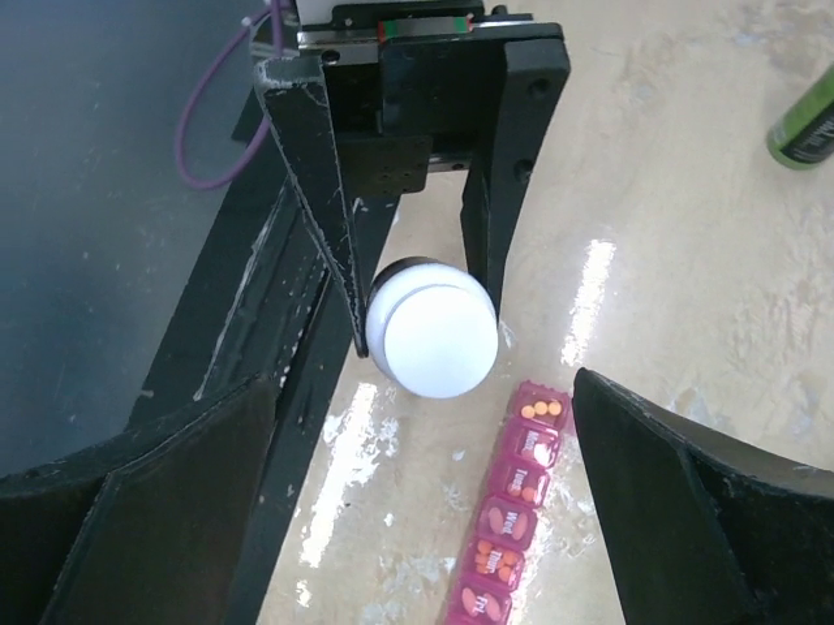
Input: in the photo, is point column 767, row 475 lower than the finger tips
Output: yes
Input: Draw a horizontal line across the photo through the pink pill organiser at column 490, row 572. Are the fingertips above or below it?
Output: above
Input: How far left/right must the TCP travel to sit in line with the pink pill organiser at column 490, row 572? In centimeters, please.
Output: 4.4 to the right
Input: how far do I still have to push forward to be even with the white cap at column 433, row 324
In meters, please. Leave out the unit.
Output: 0.026
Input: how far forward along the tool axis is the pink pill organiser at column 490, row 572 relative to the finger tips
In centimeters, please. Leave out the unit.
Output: 0.8
